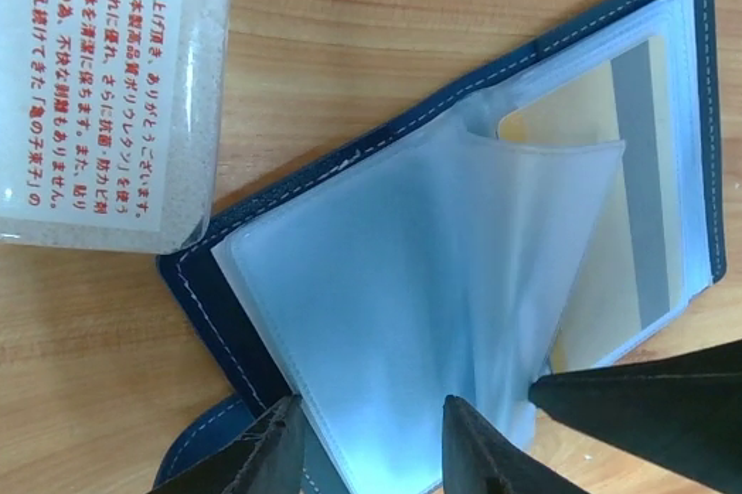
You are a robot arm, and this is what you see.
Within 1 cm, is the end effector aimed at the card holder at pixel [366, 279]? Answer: no
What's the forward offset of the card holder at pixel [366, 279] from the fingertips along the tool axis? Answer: 2.2 cm
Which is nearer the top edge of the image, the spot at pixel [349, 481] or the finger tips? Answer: the finger tips
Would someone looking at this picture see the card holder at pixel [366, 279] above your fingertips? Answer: yes
